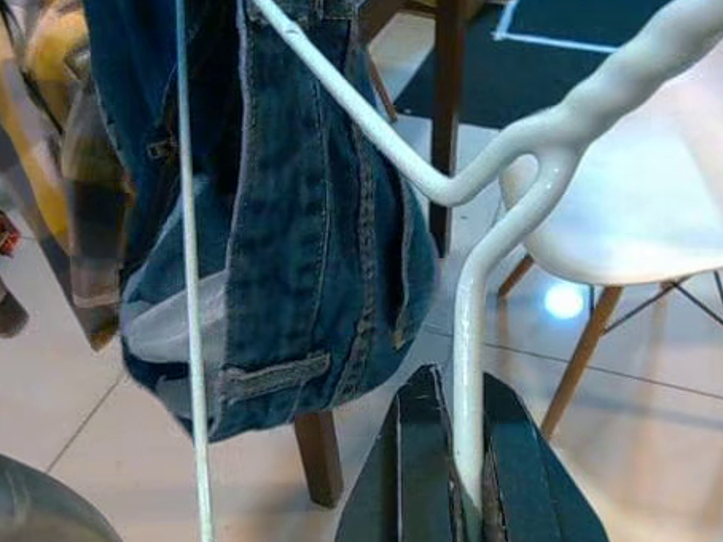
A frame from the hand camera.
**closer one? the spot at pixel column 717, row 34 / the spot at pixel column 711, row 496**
spot at pixel column 717, row 34

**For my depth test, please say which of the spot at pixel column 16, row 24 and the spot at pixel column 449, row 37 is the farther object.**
spot at pixel column 449, row 37

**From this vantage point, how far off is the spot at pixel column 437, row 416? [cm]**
8.4

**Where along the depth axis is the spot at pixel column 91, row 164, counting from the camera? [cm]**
52.6

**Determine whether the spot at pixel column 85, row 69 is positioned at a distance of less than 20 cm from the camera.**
No

